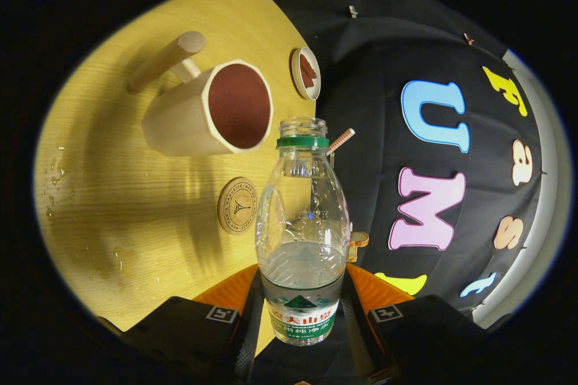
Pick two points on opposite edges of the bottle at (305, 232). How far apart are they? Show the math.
True size ≈ 5.6 cm
Edges: (255, 232), (350, 232)
Size in pixels = 350 - 255 = 95 px
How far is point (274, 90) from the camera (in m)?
0.357
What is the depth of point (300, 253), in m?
0.096
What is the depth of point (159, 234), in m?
0.138
